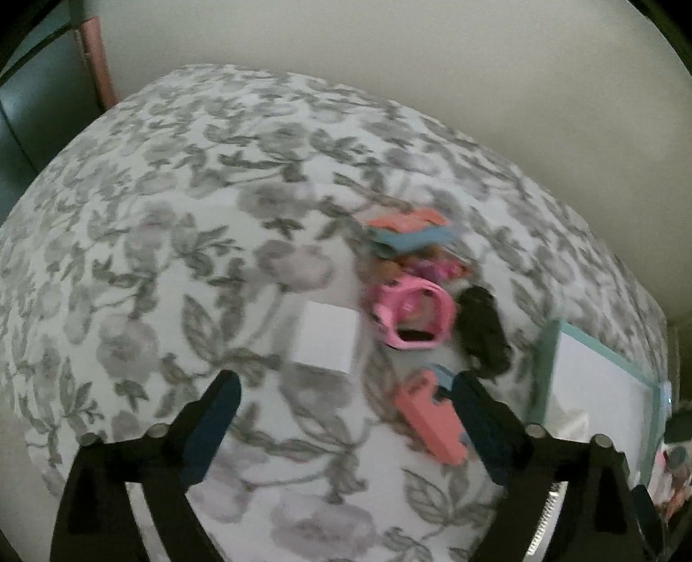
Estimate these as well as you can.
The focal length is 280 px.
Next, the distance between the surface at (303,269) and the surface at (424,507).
roughly 21.4 cm
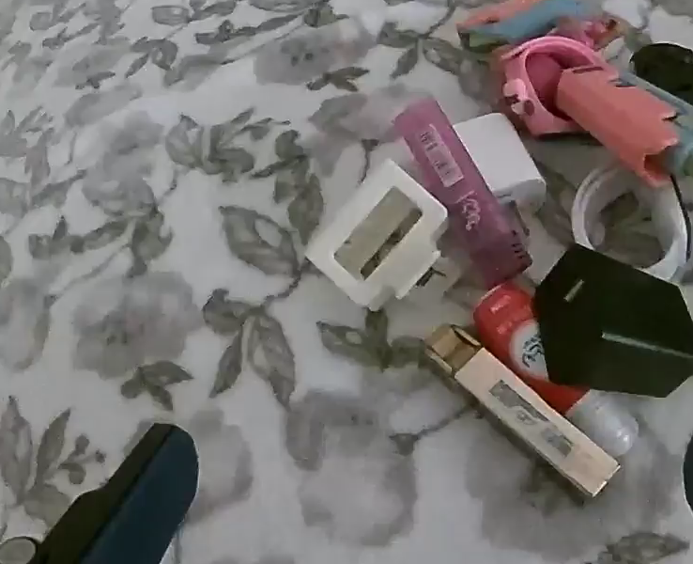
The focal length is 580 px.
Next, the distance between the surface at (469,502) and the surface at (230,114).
roughly 25.4 cm
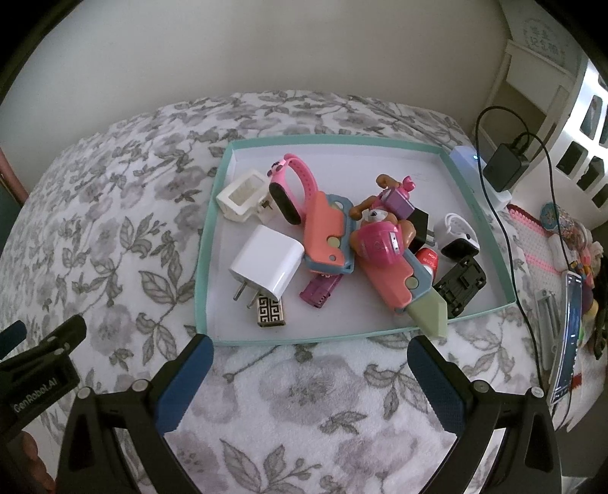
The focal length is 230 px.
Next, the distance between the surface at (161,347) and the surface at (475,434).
roughly 22.8 cm
